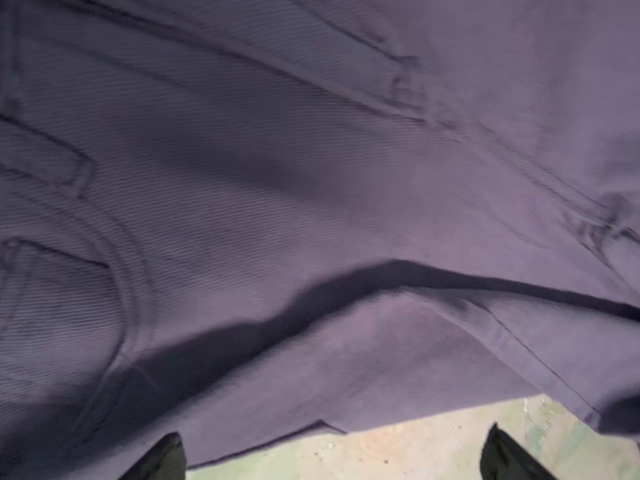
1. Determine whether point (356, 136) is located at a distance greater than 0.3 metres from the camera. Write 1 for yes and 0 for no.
0
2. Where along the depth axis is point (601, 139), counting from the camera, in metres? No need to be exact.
Close to 0.18 metres.
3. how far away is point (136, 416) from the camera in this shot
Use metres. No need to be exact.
That's 0.15 metres.
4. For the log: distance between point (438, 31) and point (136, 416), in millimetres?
roughly 203 millimetres
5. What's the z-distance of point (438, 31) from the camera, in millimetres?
Estimated at 144 millimetres.
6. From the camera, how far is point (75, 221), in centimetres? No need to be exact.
I'd say 13 centimetres.
